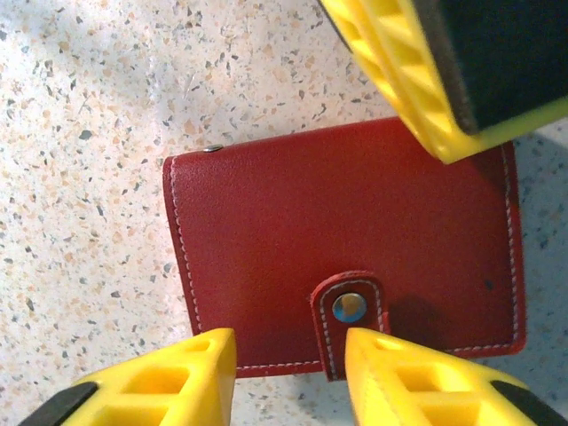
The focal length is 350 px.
If this photo were cut into a left photo and a right photo, which one, right or left, would the dull black backing at x=497, y=53 mostly fit into?

right

With image x growing to the right, if the target is the wallet at x=337, y=240 and the gripper is at the dull black backing at x=497, y=53, is the error (target x minus gripper x) positive or negative?

negative

In standard image coordinates, where y grows downward, which of the dull black backing at x=497, y=53 or the shiny metal snap at x=348, y=307 has the smaller y value?

the dull black backing

With a depth crop keeping only points closer than some threshold, which of the shiny metal snap at x=348, y=307 or the dull black backing at x=497, y=53 could be kept while the other is removed?

the dull black backing

If this photo were rotated 180 degrees, which would then sit nearer the bottom edge, the shiny metal snap at x=348, y=307 or the wallet at x=337, y=240?

the wallet

Moving the dull black backing at x=497, y=53 and the shiny metal snap at x=348, y=307 only sideways so that one eclipses the other as seen from the camera, which gets eclipsed, the dull black backing at x=497, y=53 or the shiny metal snap at x=348, y=307?

the shiny metal snap

